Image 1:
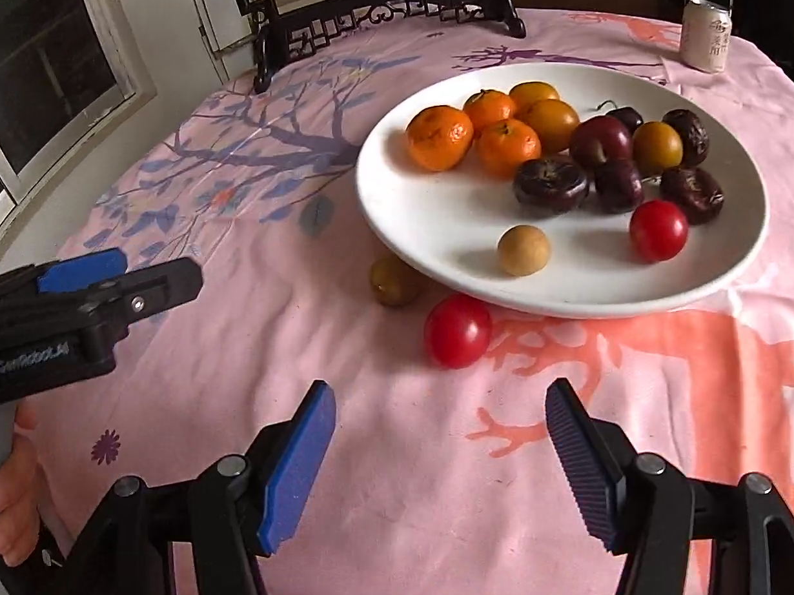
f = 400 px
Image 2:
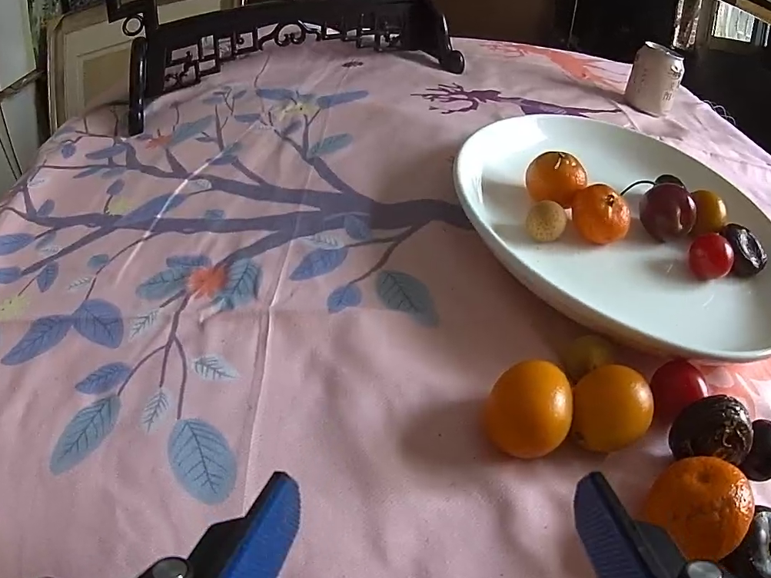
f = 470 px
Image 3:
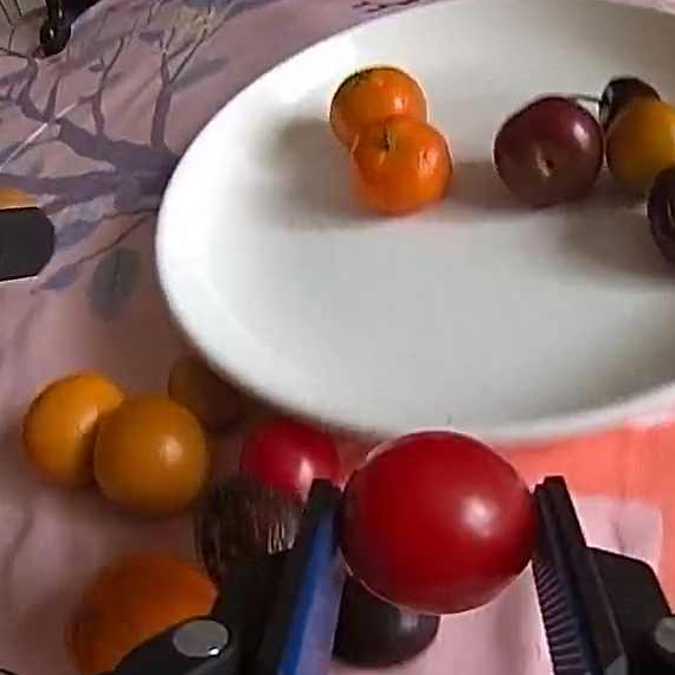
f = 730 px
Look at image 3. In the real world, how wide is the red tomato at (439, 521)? 2.9 centimeters.
